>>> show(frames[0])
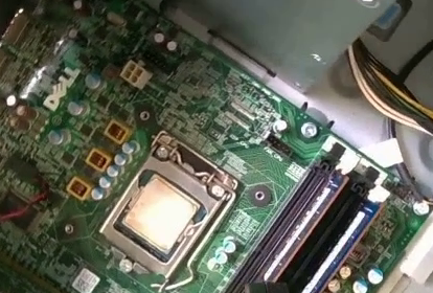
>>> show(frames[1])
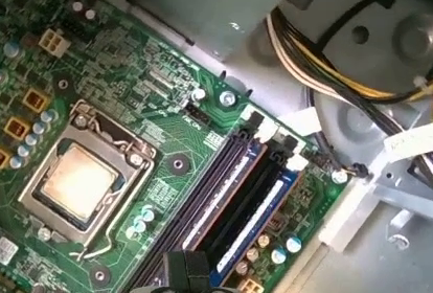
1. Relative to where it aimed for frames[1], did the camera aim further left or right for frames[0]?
left
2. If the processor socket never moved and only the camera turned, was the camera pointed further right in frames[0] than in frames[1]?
no
